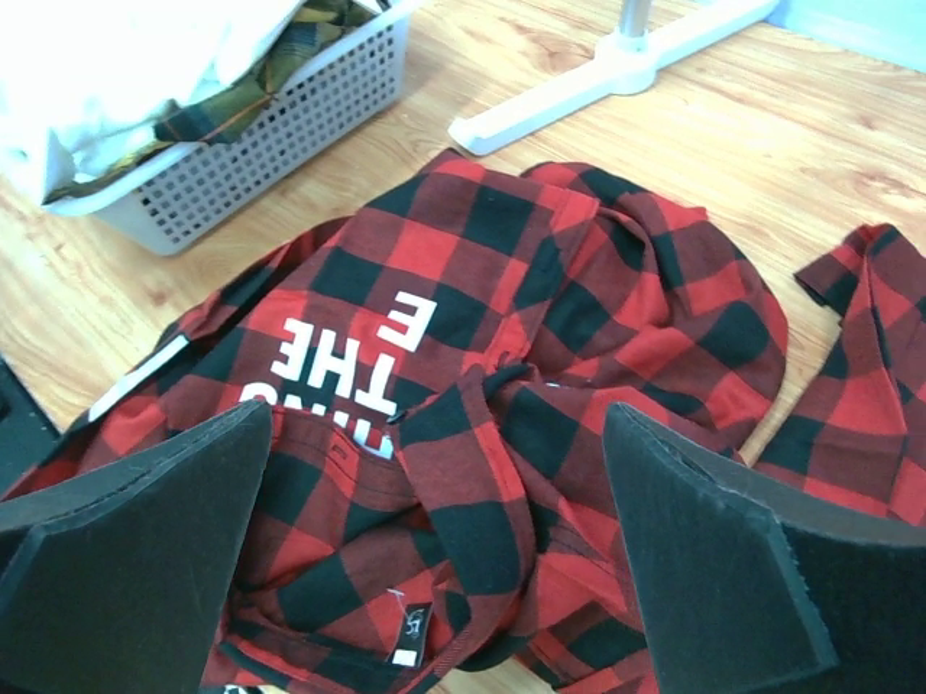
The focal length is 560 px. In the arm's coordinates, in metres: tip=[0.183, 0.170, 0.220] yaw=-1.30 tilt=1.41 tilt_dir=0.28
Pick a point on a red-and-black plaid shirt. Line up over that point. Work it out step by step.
Red-and-black plaid shirt: pixel (442, 343)
Going straight down, the gripper lands at: (467, 519)
Offset right in the image ≈ -0.020 m
Offset up in the image ≈ 0.123 m
Image right, in the arm's axes = (cos(yaw), sin(yaw)) = (cos(-1.30), sin(-1.30)) = (0.267, -0.964)
Image up, in the arm's axes = (-sin(yaw), cos(yaw)) = (0.964, 0.267)
Move = offset right × image right + offset up × image up = -0.020 × (0.267, -0.964) + 0.123 × (0.964, 0.267) = (0.113, 0.052) m
Goal = tip + move = (0.183, 0.170) + (0.113, 0.052) = (0.296, 0.222) m
Distance to move = √(0.113² + 0.052²) = 0.124 m
Lined up already (within 0.02 m)? 0.124 ≥ 0.02, so no
